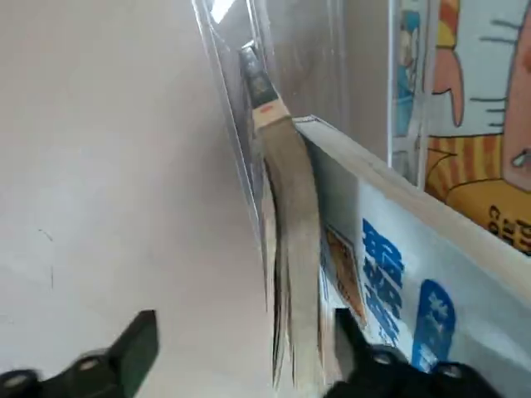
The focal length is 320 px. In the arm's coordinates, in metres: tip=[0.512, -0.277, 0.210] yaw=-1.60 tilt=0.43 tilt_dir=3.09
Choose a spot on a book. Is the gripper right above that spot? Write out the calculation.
Book: at (290, 274)
Spot straight below the gripper: (260, 150)
Offset right in the image ≈ 0.019 m
Offset up in the image ≈ 0.018 m (measured in the arm's xy plane; from this camera angle, the point appears below the landing spot)
Image right, in the arm's axes = (cos(yaw), sin(yaw)) = (cos(-1.60), sin(-1.60)) = (-0.029, -1.000)
Image up, in the arm's axes = (-sin(yaw), cos(yaw)) = (1.000, -0.029)
Move = offset right × image right + offset up × image up = 0.019 × (-0.029, -1.000) + 0.018 × (1.000, -0.029) = (0.017, -0.020) m
Goal = tip + move = (0.512, -0.277) + (0.017, -0.020) = (0.529, -0.297) m
Length of the move = √(0.017² + (-0.020)²) = 0.026 m
Lined up (within 0.02 m)? 0.026 ≥ 0.02, so no
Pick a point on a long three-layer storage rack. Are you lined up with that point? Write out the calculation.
Long three-layer storage rack: at (240, 108)
Spot straight below the gripper: (260, 150)
Offset right in the image ≈ -0.019 m
Offset up in the image ≈ 0.043 m
Image right, in the arm's axes = (cos(yaw), sin(yaw)) = (cos(-1.60), sin(-1.60)) = (-0.029, -1.000)
Image up, in the arm's axes = (-sin(yaw), cos(yaw)) = (1.000, -0.029)
Move = offset right × image right + offset up × image up = -0.019 × (-0.029, -1.000) + 0.043 × (1.000, -0.029) = (0.044, 0.018) m
Goal = tip + move = (0.512, -0.277) + (0.044, 0.018) = (0.556, -0.259) m
Length of the move = √(0.044² + 0.018²) = 0.048 m
Lined up (within 0.02 m)? 0.048 ≥ 0.02, so no
